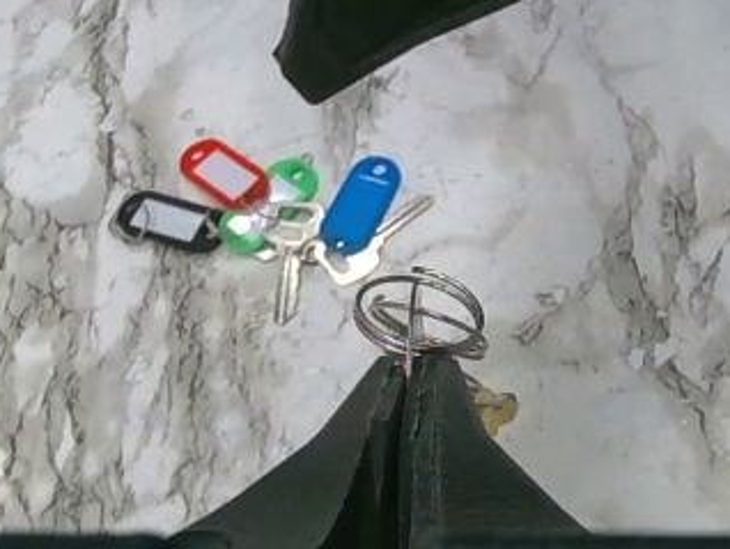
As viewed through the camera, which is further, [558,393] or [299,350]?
[299,350]

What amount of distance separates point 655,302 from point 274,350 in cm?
14.7

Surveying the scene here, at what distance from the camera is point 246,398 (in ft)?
1.132

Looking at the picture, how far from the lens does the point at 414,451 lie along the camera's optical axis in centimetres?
10.1

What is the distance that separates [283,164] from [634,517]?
0.201 metres

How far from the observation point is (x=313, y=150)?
1.286ft

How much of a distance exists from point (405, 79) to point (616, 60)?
9.4 centimetres

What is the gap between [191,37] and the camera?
0.433 m

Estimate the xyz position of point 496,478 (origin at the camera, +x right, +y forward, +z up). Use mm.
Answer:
(14, 91, -21)

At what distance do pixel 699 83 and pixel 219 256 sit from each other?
215 millimetres

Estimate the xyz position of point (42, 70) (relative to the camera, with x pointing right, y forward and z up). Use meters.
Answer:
(-0.151, 0.440, 0.096)

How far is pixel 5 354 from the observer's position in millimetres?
372

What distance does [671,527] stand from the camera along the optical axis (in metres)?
0.295

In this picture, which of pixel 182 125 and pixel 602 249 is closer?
pixel 602 249

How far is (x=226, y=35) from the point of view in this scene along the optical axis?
0.431 m

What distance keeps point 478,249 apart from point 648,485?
112 millimetres

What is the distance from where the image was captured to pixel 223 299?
14.40 inches

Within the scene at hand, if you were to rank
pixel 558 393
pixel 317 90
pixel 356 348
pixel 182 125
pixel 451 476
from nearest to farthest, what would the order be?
pixel 451 476 → pixel 317 90 → pixel 558 393 → pixel 356 348 → pixel 182 125

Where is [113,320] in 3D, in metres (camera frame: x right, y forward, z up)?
(-0.099, 0.371, -0.018)

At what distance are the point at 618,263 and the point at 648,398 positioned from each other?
5.6 centimetres

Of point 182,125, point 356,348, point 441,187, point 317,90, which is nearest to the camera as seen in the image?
point 317,90

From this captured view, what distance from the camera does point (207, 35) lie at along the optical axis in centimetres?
43.3
